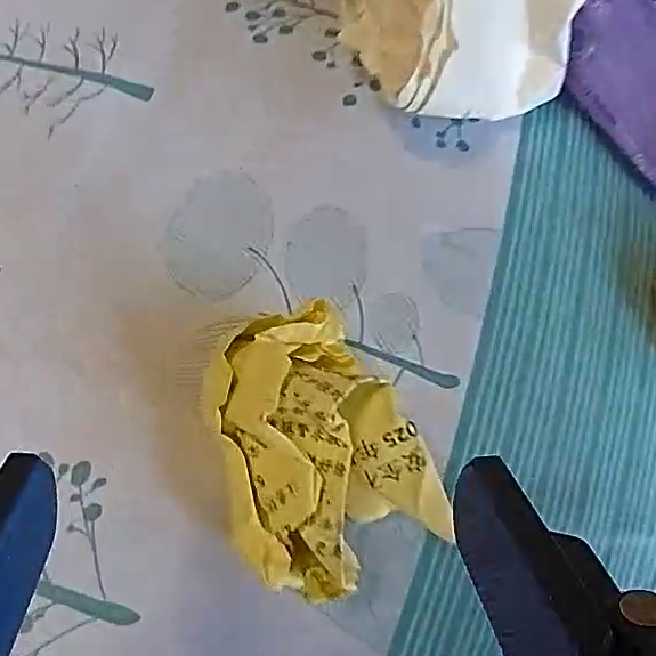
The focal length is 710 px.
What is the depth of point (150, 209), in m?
0.235
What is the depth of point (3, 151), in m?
0.235
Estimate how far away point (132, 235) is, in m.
0.231
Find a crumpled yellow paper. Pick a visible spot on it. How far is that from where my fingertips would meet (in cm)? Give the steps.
Where the fingertips would meet: at (248, 473), depth ≈ 13.1 cm
Crumpled yellow paper: at (314, 442), depth ≈ 17.8 cm
Ahead = object depth − fingertip depth = 17.8 − 13.1 = 4.7 cm
Right of the fingertips ≈ 1.7 cm
Down from the fingertips ≈ 0.4 cm
Total distance = √(ahead² + right² + down²) = √(4.7² + 1.7² + 0.4²) = 5.0 cm
